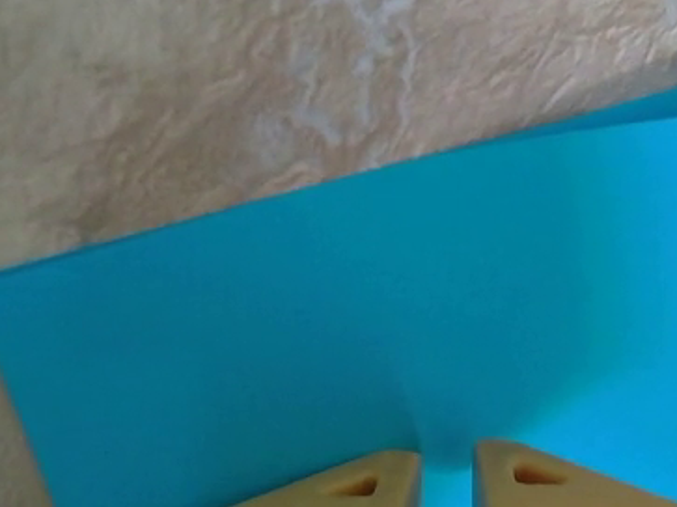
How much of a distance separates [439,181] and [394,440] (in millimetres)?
34

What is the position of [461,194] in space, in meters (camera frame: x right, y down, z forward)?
(0.013, -0.006, 0.073)

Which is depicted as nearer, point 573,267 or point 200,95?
point 200,95

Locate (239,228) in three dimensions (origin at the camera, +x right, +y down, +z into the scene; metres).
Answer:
(-0.008, -0.002, 0.066)

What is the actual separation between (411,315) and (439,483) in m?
0.030

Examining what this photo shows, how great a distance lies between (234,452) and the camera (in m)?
0.078

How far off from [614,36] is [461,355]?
0.040 meters

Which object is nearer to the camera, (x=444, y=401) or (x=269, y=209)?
(x=269, y=209)

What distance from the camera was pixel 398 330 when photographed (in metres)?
0.080

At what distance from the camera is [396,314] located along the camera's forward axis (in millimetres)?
78

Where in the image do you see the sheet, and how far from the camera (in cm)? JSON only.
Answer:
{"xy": [403, 289], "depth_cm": 7.7}

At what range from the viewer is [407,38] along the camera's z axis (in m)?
0.064

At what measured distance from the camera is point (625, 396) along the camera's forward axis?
105 mm

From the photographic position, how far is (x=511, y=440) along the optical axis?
0.324 feet

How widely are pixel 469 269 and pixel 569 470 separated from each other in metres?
0.025

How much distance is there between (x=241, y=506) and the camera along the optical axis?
7.8 centimetres

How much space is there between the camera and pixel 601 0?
7.1 cm
